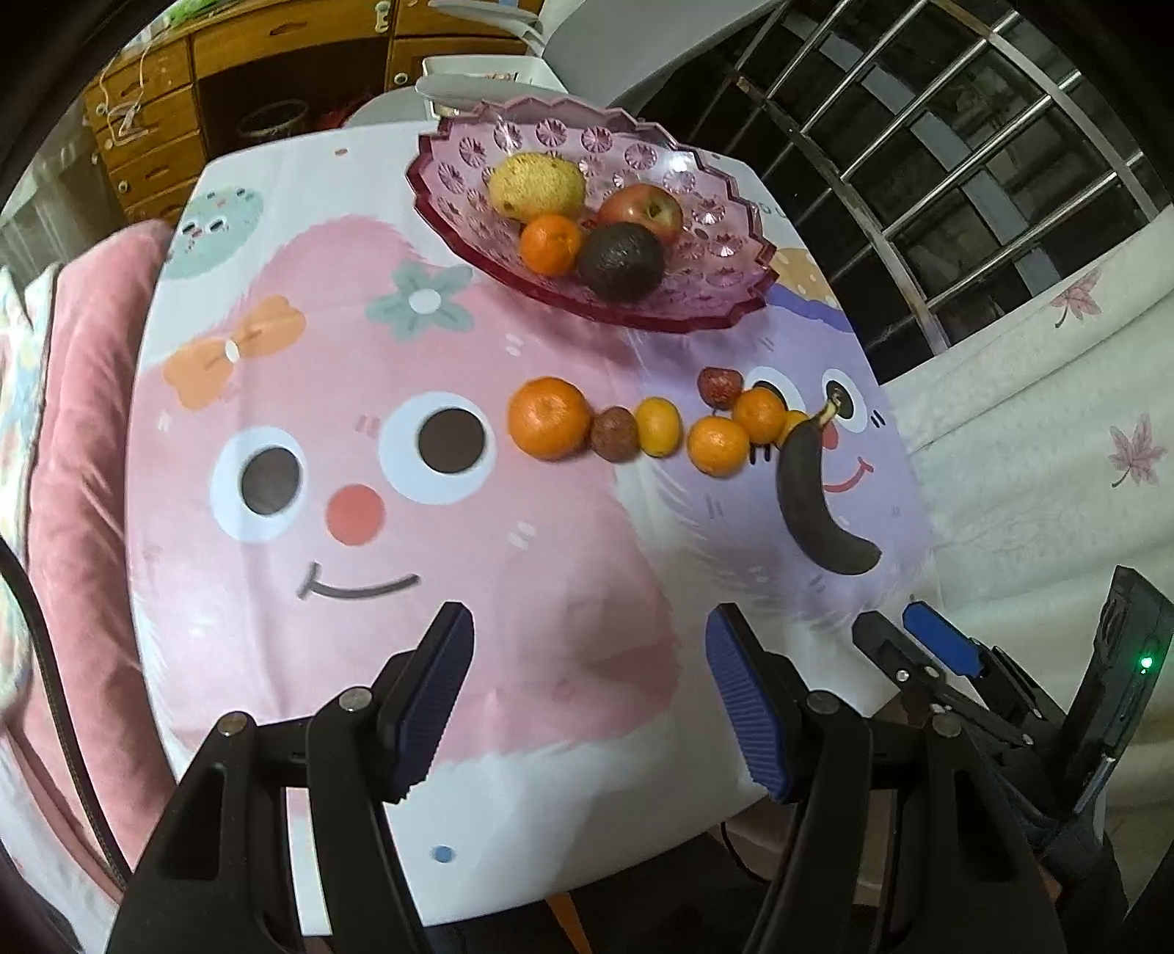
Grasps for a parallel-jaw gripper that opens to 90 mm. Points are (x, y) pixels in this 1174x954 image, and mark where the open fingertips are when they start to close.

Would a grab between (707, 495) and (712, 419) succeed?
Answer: Yes

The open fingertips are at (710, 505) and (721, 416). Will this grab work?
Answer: Yes

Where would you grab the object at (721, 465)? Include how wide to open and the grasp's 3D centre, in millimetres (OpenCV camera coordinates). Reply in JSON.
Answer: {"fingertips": [[697, 501], [715, 411]], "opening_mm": 70, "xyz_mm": [81, -30, 294]}

